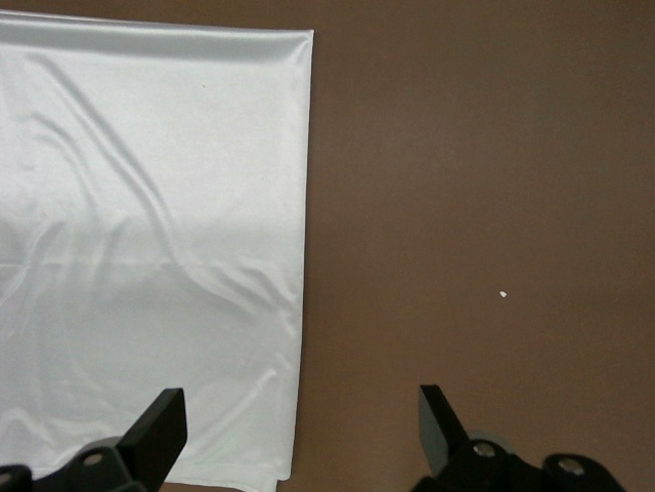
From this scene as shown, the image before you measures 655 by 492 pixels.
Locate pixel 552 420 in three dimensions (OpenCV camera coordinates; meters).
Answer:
(0.356, 0.278, 0.630)

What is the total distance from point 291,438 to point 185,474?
0.187 m

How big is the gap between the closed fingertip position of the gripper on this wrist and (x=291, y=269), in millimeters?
425

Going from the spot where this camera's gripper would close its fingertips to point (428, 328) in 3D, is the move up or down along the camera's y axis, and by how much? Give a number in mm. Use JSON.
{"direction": "down", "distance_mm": 64}

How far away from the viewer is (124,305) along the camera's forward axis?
595 millimetres

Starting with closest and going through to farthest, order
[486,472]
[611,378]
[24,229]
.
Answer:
[486,472] < [24,229] < [611,378]

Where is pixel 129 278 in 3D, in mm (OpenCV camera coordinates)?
(-299, 46, 587)

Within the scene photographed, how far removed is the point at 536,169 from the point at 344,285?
32.3 cm

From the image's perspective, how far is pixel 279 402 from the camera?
2.028 feet

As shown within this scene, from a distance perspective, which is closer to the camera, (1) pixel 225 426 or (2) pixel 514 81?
(2) pixel 514 81

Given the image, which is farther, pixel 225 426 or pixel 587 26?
pixel 225 426

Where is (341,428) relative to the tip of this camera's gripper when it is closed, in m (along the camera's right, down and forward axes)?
(0.029, 0.231, 0.469)

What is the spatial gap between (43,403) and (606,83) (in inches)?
37.88

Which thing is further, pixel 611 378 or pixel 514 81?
pixel 611 378

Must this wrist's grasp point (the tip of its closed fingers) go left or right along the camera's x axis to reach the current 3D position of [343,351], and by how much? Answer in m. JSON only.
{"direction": "right", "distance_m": 0.031}

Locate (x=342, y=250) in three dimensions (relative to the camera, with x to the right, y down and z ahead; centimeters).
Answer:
(1.8, 0.4, 58.4)

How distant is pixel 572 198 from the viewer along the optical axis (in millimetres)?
570

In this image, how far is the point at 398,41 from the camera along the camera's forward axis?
1.757 feet

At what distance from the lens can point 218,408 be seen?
62.2 cm

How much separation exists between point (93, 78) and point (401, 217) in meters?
0.471

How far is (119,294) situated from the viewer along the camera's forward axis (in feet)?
1.941

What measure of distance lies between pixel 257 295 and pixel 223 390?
163 millimetres

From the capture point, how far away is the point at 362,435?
63.5 centimetres

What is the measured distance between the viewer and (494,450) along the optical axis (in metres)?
0.102

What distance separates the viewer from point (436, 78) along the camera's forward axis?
544mm

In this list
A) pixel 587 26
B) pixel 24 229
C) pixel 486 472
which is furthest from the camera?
pixel 24 229

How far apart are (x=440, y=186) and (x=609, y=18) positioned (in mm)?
312
